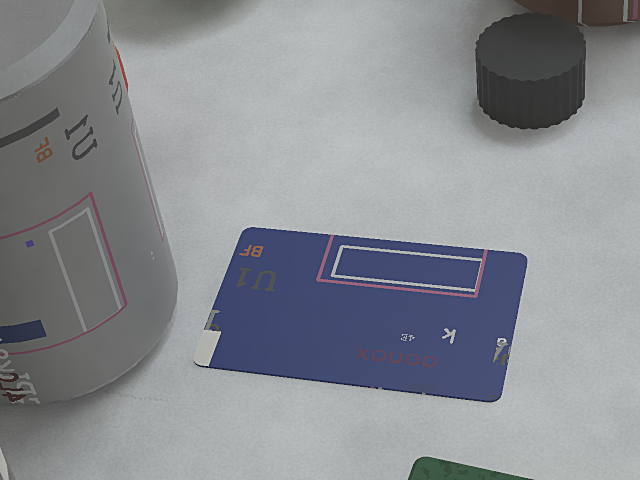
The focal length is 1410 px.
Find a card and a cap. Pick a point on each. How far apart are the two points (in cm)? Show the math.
Card: pixel (366, 313), depth ≈ 39.6 cm
Cap: pixel (530, 70), depth ≈ 43.2 cm
Gap across the image ≈ 8.9 cm
Depth gap = 43.2 − 39.6 = 3.6 cm
Total distance = √(gap across the image² + depth gap²) = √(8.9² + 3.6²) = 9.6 cm
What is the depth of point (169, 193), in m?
0.441
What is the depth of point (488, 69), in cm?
43.4
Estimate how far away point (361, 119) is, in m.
0.455
